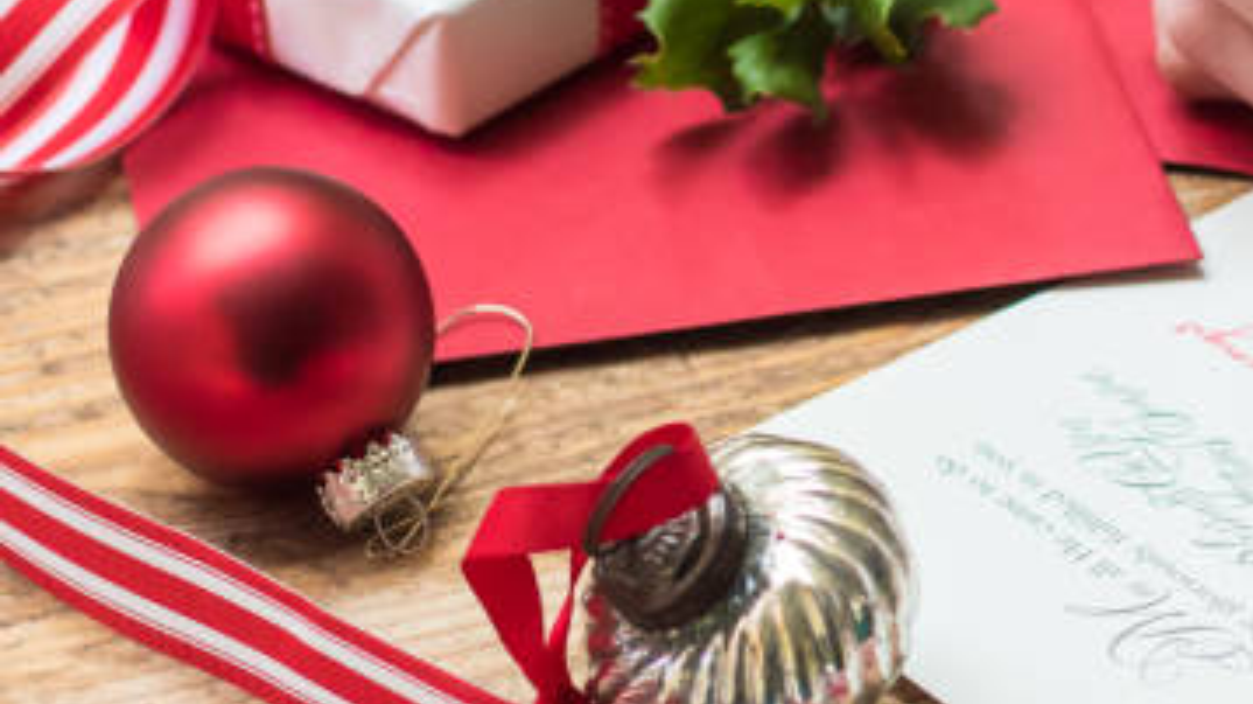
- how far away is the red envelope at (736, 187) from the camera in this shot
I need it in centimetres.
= 64.8
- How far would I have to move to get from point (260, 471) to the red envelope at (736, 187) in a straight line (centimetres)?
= 9.4
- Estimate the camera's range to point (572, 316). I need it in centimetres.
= 62.1
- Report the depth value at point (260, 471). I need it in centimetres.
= 58.6
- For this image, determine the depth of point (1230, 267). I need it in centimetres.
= 63.4
